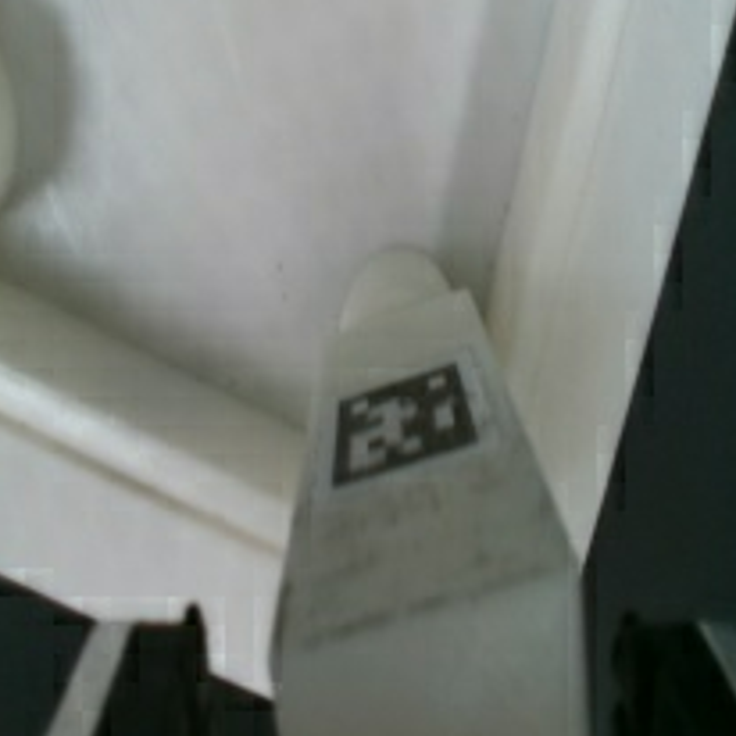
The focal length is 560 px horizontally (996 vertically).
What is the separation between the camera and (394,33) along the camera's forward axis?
13.4 cm

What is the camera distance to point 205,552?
12.8 centimetres

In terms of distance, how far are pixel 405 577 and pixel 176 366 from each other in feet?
0.335

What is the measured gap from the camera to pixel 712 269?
0.478 ft

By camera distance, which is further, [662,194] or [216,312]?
[216,312]

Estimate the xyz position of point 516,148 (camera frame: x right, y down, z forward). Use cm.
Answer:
(3.7, -3.1, 13.9)

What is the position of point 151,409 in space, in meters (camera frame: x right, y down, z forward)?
(-0.050, 0.005, 0.131)

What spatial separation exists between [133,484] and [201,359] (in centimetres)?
2.8

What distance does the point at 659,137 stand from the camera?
112 mm

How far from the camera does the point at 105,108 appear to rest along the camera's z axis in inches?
5.35

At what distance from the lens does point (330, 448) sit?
8.6 centimetres

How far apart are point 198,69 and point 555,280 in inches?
3.41

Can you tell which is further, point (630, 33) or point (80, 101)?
point (80, 101)

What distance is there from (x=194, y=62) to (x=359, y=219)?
0.145ft

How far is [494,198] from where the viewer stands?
0.463 ft

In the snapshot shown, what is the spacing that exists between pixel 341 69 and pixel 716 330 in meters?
0.105

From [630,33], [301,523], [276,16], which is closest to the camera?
[301,523]

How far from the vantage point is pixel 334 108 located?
13.7 cm

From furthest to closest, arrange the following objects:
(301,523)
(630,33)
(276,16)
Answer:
(276,16)
(630,33)
(301,523)

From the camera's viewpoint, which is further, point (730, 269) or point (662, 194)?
point (730, 269)

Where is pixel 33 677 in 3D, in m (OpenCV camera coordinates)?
(-0.097, 0.050, 0.165)

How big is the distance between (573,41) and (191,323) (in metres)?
0.098

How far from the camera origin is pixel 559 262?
11.8 cm
